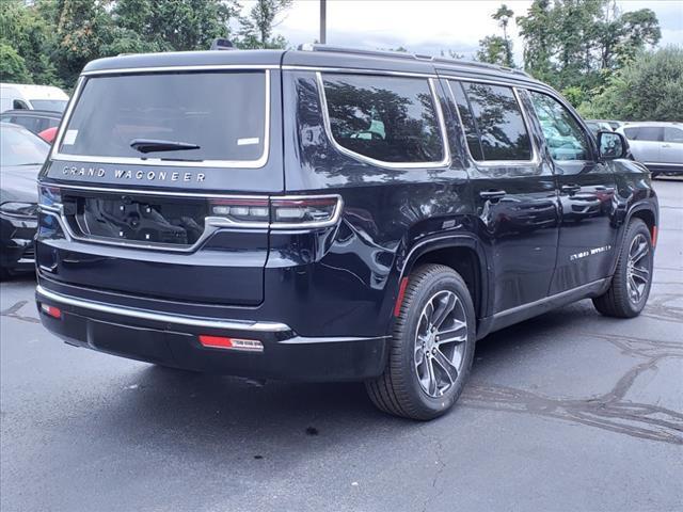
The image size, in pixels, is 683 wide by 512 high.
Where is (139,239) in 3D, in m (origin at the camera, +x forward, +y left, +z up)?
(3.74, 1.00, 0.08)

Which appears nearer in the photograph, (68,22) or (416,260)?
(416,260)

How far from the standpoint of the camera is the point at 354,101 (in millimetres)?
3908

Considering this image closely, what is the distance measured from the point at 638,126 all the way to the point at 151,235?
22.6 metres

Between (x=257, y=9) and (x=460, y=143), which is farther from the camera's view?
(x=257, y=9)

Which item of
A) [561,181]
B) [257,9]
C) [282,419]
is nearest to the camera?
[282,419]

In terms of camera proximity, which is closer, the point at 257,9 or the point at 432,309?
the point at 432,309

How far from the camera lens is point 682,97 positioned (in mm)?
30594

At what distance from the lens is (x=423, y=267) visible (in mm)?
4195

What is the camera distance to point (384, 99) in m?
4.10

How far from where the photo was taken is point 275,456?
3873 mm

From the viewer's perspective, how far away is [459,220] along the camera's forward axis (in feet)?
14.0

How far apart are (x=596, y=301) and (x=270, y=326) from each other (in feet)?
12.9

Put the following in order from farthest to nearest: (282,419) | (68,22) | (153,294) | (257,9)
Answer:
(257,9) > (68,22) > (282,419) > (153,294)

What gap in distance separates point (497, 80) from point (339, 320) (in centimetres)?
233

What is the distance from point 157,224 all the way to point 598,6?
170 ft

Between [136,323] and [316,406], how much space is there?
1.33 m

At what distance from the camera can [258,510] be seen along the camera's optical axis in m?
3.33

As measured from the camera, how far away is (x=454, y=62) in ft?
15.7

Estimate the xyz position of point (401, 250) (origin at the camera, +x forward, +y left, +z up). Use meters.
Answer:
(3.83, -0.30, 0.03)

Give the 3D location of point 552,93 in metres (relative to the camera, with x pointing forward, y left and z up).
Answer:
(5.69, -1.58, 1.22)

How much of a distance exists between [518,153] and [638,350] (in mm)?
1856

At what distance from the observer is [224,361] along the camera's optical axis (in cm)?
355
